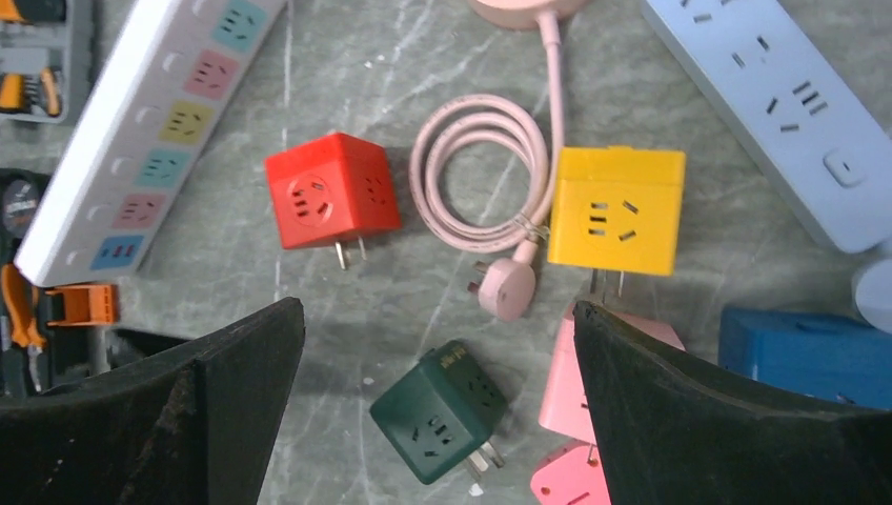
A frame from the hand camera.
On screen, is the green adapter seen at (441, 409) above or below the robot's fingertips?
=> Below.
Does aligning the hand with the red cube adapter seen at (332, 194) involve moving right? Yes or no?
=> No.
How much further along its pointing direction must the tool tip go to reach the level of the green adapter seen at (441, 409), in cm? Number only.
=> 1.4
